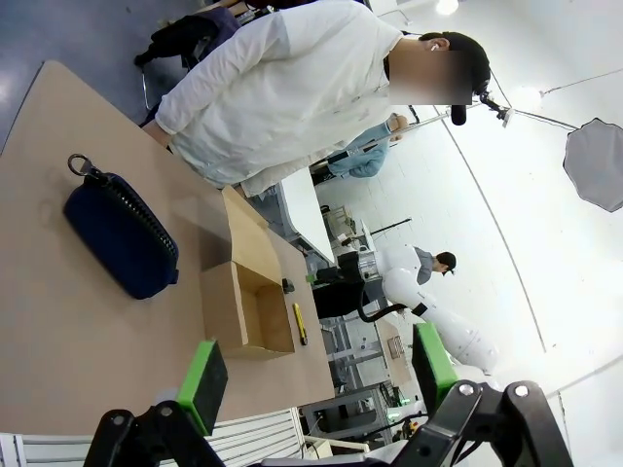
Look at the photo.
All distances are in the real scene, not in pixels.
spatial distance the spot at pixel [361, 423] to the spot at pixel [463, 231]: 2.8 m
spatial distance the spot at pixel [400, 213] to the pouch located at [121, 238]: 4.4 m
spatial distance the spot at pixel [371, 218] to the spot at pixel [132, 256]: 4.4 m
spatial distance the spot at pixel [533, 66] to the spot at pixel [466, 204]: 2.3 m
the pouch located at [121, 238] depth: 0.5 m
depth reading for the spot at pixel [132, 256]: 0.5 m
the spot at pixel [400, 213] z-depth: 4.6 m
